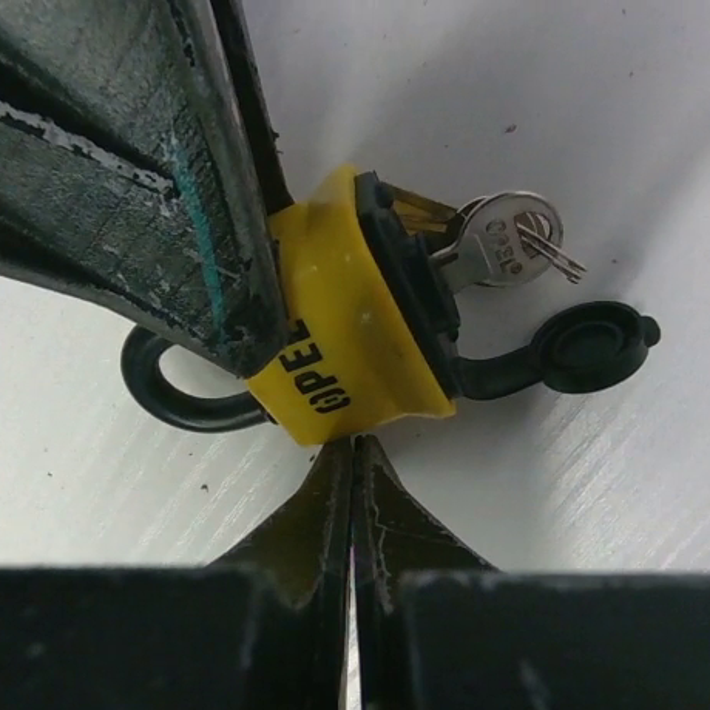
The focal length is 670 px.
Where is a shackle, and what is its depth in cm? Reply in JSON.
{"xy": [169, 389], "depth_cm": 14.3}
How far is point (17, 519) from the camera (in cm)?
16.8
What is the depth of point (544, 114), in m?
0.142
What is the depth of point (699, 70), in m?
0.137
